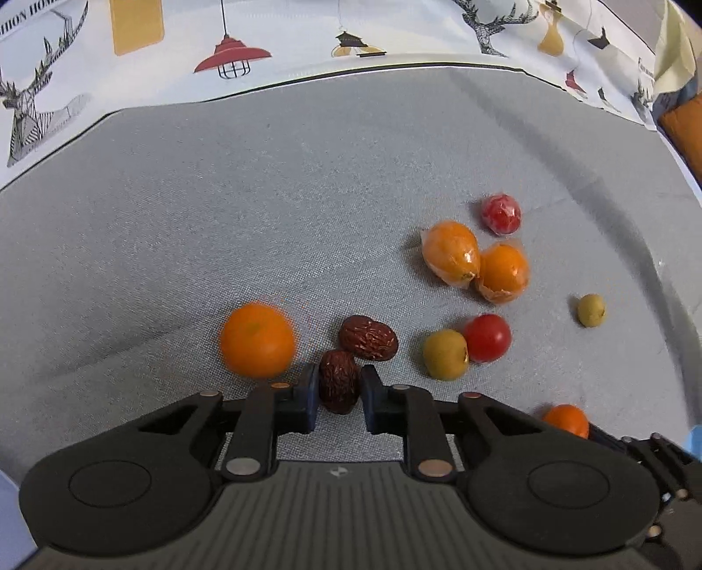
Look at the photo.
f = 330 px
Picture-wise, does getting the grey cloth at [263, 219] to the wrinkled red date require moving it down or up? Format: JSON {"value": "down"}
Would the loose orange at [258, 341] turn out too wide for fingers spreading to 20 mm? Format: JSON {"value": true}
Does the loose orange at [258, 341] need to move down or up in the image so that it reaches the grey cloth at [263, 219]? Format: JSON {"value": "up"}
